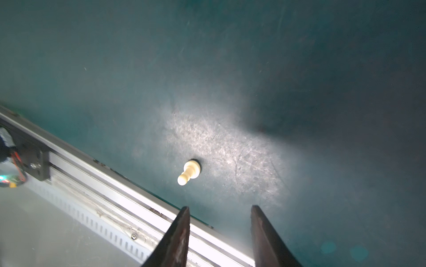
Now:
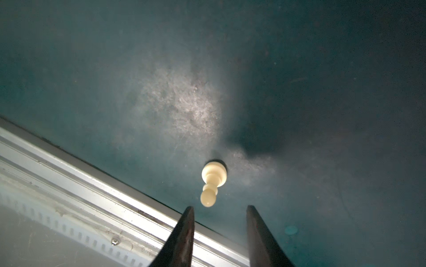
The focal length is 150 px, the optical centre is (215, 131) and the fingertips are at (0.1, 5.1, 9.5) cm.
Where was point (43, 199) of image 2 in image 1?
[90, 203]
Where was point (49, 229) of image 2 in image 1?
[91, 231]
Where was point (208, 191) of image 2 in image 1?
[183, 176]
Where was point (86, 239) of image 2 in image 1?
[115, 238]
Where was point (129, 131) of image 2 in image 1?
[141, 146]
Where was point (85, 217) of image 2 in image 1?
[115, 216]
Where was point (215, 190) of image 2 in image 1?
[188, 175]
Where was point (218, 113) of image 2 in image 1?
[188, 127]
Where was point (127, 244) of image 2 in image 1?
[142, 239]
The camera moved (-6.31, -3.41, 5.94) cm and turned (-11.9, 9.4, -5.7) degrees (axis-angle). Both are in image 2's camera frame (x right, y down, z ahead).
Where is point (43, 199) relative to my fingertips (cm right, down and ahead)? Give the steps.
Same point in image 1: (90, 203)
Lens distortion: small
Corrected for the turn = (90, 203) rotated by (11.9, -9.4, 5.7) degrees = (47, 162)
Disparity in y = 162 - 199 = -37 px
Pixels from centre = 162 - 131 = 31 px
Depth = (focal length · move down - pixels from centre · move ahead) / disparity = (150 · (-3.41) - 31 · 5.94) / (-37) = (-511.5 - 184.14) / (-37) = -695.64 / (-37) = 18.8 cm
Right of the camera ≈ -21.7 cm
Down from the camera ≈ 8.0 cm
From the fingertips = (right, down, depth) - fingertips = (-21.7, 8.0, 18.8) - (0.1, 5.1, 9.5) = (-21.8, 2.9, 9.3) cm
Would closing now pinch that exact spot? no
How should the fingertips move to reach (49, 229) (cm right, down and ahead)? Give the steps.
Same point in image 1: (91, 231)
Lens distortion: small
Corrected for the turn = (91, 231) rotated by (11.9, -9.4, 5.7) degrees = (52, 189)
Disparity in y = 189 - 229 = -40 px
Pixels from centre = 189 - 131 = 58 px
Depth = (focal length · move down - pixels from centre · move ahead) / disparity = (150 · (-3.41) - 58 · 5.94) / (-40) = (-511.5 - 344.52) / (-40) = -856.02 / (-40) = 21.4 cm
Right of the camera ≈ -23.9 cm
Down from the camera ≈ 13.1 cm
From the fingertips = (right, down, depth) - fingertips = (-23.9, 13.1, 21.4) - (0.1, 5.1, 9.5) = (-24.0, 8.0, 11.9) cm
Would closing now pinch that exact spot? no
